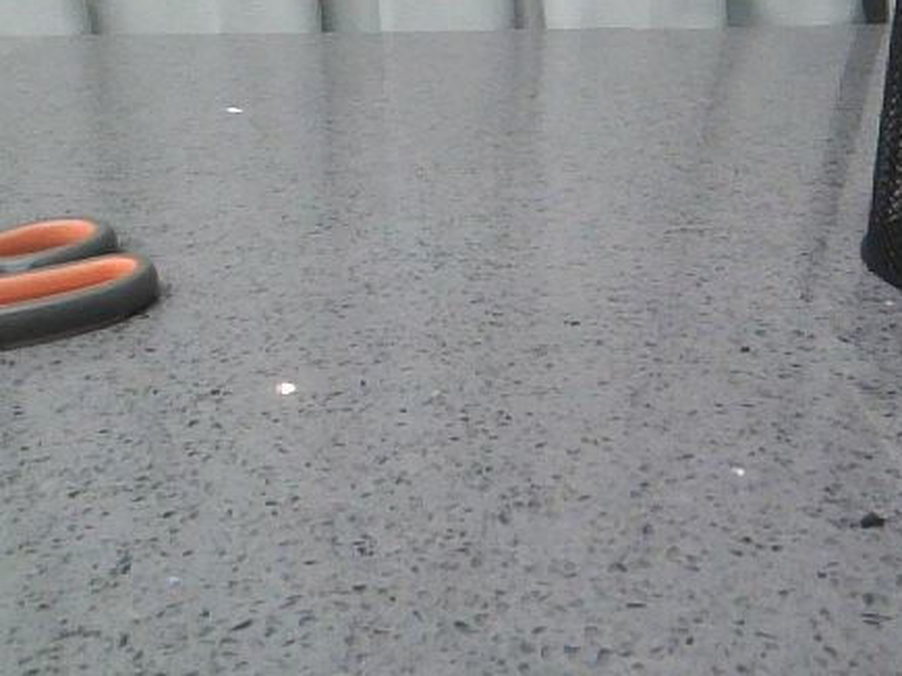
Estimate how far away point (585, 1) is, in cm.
70.2
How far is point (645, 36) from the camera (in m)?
0.71
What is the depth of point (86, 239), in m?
0.35
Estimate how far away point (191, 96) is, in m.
0.76
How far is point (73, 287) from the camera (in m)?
0.31
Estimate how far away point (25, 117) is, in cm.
72.1
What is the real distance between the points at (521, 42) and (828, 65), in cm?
22.7
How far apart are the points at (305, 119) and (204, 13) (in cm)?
11.0
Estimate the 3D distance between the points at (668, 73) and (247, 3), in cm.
29.3
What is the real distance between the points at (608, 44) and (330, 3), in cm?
20.6
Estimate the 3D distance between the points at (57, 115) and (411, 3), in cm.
26.6
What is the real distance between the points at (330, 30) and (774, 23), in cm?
32.5
